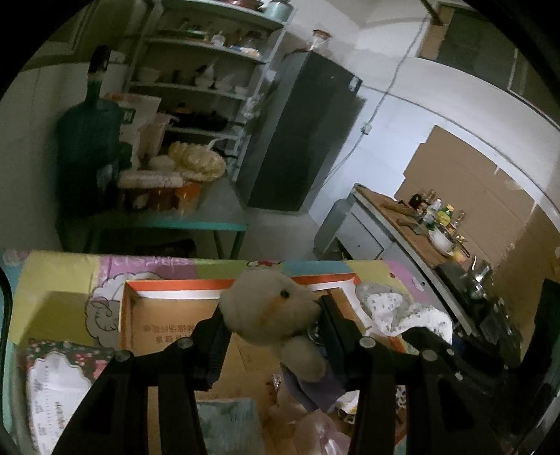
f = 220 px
What's the camera's distance to the spot at pixel (372, 288)?
1: 11cm
2: 5cm
3: 7cm
4: 16cm
4
please estimate depth for the spot at pixel (295, 378)
1: 10cm
2: 6cm
1
Length of the straight line joining the beige teddy bear near (269, 311) and the spot at pixel (295, 378)?
1: 3cm
2: 5cm
3: 8cm
4: 2cm
2
Say how far the open cardboard box near (166, 327) is from the spot at pixel (138, 151).
1: 522cm
2: 110cm
3: 240cm
4: 1136cm
2
The open cardboard box near (166, 327) is it farther from camera than the beige teddy bear near (269, 311)?
1: No
2: Yes
2
Tell me the distance from the viewpoint to the pale green towel near (226, 426).
1: 10cm
2: 17cm
1
How far does the camera sit from the spot at pixel (213, 366)?
1: 10cm
2: 7cm
3: 16cm
4: 4cm
2
Work out which of the spot at pixel (333, 94) and the spot at pixel (383, 268) is closer to the camera.
1: the spot at pixel (383, 268)
2: the spot at pixel (333, 94)
1
